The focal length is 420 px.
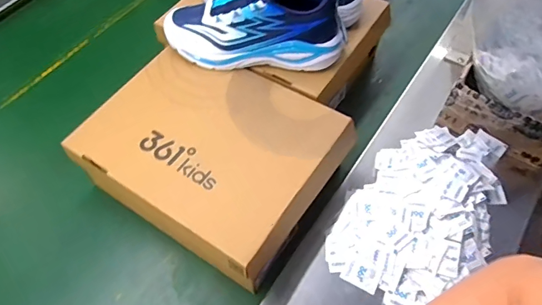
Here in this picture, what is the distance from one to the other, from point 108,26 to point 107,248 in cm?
48.9

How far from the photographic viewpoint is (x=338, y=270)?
55.3 cm

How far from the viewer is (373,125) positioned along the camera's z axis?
0.716 metres

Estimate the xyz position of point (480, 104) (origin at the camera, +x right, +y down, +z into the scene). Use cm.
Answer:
(28.9, -6.8, 60.0)

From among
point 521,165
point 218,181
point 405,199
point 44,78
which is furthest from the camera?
point 44,78

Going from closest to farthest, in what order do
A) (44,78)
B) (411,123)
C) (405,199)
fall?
1. (405,199)
2. (44,78)
3. (411,123)

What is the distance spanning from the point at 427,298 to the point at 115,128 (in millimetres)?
457

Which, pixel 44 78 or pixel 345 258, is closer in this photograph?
pixel 345 258

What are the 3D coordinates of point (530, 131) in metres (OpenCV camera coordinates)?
(0.346, -0.028, 0.585)

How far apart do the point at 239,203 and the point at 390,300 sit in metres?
0.222

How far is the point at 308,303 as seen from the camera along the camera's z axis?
0.535 m

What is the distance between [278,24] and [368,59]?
259 millimetres

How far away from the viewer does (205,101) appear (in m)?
0.598

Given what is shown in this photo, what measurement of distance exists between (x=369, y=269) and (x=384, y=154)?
7.18 inches

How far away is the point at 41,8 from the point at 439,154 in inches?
34.18

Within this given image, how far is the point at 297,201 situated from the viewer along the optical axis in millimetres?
582

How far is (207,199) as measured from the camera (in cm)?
51.0

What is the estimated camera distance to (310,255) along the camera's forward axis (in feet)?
1.867

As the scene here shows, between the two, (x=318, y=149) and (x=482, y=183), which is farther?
(x=482, y=183)

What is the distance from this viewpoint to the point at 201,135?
56.4 cm

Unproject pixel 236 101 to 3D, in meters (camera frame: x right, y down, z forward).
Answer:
(-0.050, -0.073, 0.595)

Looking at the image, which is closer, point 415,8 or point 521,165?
point 521,165

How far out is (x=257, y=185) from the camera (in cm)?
52.1
